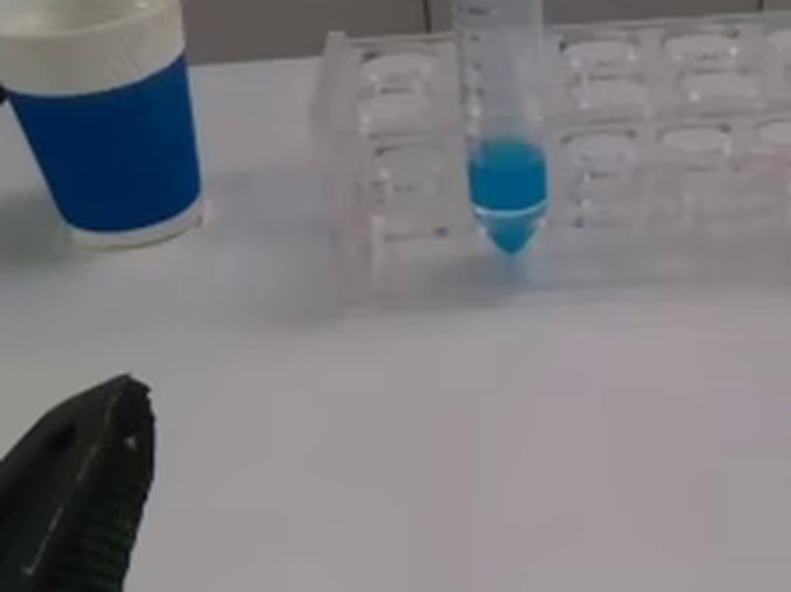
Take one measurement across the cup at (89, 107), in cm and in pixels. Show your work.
Real size ≈ 6.5 cm
Endpoints: (14, 115), (188, 97)
Size in pixels = √((188 - 14)² + (115 - 97)²) = 175 px
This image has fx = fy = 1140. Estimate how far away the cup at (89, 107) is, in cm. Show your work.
Distance from the camera = focal length × real size / size in pixels = 1140 × 6.5 / 175 = 42.3 cm
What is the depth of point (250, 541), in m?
0.330
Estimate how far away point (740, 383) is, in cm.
37.1
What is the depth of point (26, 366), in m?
0.405
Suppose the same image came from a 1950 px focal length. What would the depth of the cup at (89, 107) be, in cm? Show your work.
Distance from the camera = focal length × real size / size in pixels = 1950 × 6.5 / 175 = 72.4 cm
